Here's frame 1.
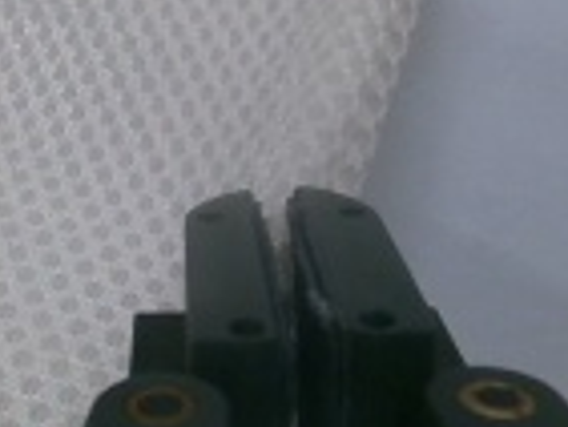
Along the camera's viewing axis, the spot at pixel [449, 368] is 7 cm out.
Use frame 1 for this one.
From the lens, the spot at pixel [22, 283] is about 11 cm away.
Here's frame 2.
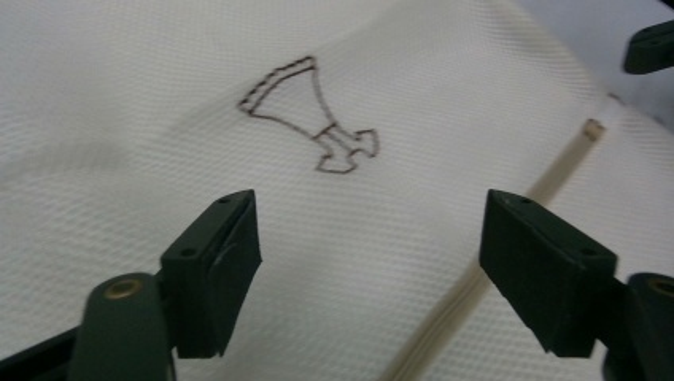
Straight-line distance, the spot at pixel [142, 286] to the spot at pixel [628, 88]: 38 cm.
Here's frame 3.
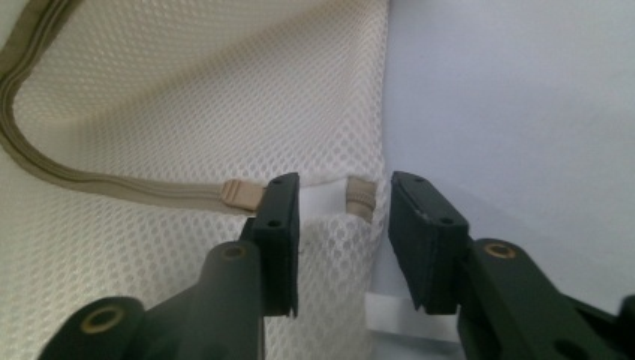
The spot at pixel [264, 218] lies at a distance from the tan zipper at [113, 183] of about 11 cm.
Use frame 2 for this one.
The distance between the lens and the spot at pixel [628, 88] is 29 cm.
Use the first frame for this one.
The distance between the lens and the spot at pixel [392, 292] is 8 cm.
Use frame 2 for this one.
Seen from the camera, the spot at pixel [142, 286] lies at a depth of 7 cm.
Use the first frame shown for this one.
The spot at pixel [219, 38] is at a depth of 13 cm.
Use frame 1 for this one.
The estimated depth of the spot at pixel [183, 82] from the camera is 13 cm.
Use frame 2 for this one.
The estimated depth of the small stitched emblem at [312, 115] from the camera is 21 cm.
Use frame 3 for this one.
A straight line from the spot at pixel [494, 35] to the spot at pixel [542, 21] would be 2 cm long.
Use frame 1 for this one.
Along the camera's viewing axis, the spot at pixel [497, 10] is 15 cm out.
